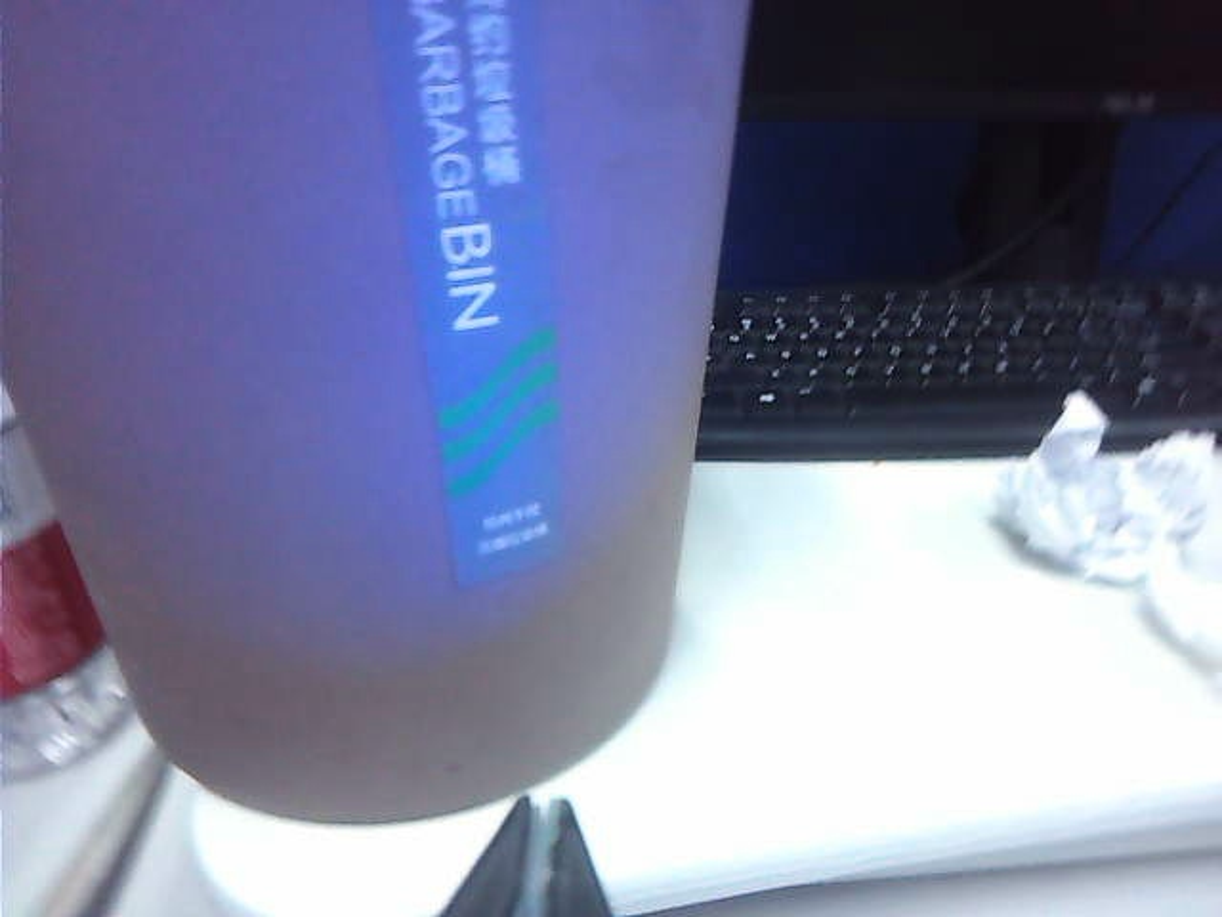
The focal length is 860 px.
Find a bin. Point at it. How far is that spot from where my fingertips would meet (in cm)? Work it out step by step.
Where the fingertips would meet: pixel (542, 808), depth ≈ 9.5 cm
Bin: pixel (346, 383), depth ≈ 15.5 cm
Ahead = object depth - fingertip depth = 15.5 - 9.5 = 6.0 cm
Right of the fingertips ≈ -4.1 cm
Down from the fingertips ≈ -5.2 cm
Straight-line distance = sqrt(ahead^2 + right^2 + down^2) = sqrt(6.0^2 + (-4.1)^2 + (-5.2)^2) = 8.9 cm
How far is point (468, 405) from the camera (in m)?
0.166
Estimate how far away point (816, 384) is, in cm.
41.9
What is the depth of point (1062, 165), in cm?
51.5
